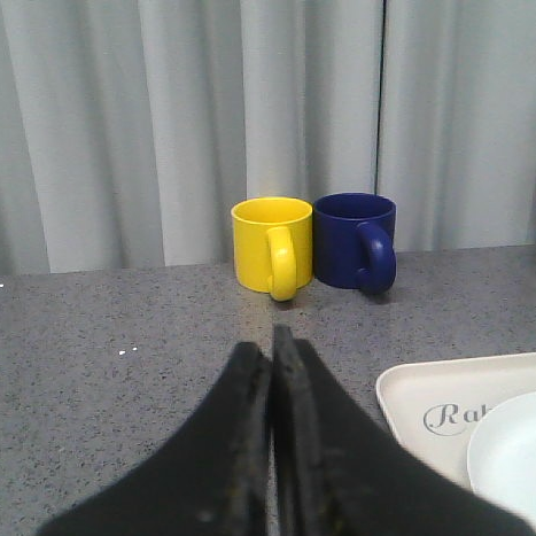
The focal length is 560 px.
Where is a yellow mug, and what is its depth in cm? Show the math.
Location: (272, 226)
Opposite edges: (234, 249), (311, 249)
Size in the image = 311 - 234 = 77 px
Actual size: about 8.3 cm
Distance = focal length * actual size / size in the image = 560 * 8.3 / 77 = 60.4 cm
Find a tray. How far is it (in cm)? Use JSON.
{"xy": [433, 402], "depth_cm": 42.5}
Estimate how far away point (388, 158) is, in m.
0.637
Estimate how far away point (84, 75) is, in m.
0.607
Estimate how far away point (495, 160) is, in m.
0.652
